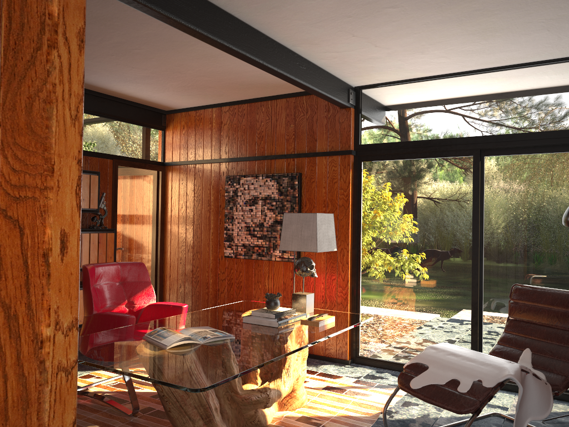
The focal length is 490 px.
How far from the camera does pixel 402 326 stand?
14.3 ft

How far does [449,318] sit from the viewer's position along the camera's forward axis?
4140 millimetres

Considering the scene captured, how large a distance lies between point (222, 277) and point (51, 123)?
454 cm

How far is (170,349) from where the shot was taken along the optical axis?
100.0 inches

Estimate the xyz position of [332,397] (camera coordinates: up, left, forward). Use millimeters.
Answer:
(-1357, -354, 3630)

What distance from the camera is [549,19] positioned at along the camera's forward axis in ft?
9.96

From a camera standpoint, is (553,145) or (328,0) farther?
(553,145)

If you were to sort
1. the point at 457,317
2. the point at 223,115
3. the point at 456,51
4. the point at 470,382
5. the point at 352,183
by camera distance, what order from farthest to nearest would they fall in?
the point at 223,115 → the point at 352,183 → the point at 457,317 → the point at 456,51 → the point at 470,382

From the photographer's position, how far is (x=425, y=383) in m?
2.78

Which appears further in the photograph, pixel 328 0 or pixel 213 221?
pixel 213 221

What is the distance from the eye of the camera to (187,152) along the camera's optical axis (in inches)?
221

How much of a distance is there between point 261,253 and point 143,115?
82.3 inches

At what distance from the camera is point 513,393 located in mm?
3826

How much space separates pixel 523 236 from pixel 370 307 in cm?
143

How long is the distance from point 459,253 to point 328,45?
6.57ft

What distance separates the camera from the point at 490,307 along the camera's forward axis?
4.01 meters

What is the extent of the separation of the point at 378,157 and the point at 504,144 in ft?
3.47

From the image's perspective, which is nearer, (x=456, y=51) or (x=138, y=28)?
(x=138, y=28)

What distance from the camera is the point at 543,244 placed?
382 centimetres

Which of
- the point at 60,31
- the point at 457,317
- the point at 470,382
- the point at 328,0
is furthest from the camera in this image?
the point at 457,317

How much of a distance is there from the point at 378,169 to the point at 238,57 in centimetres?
183

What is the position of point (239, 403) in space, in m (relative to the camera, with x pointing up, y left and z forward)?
(-1.11, 0.26, 2.89)

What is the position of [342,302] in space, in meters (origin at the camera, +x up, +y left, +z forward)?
(-0.82, -0.53, 4.57)
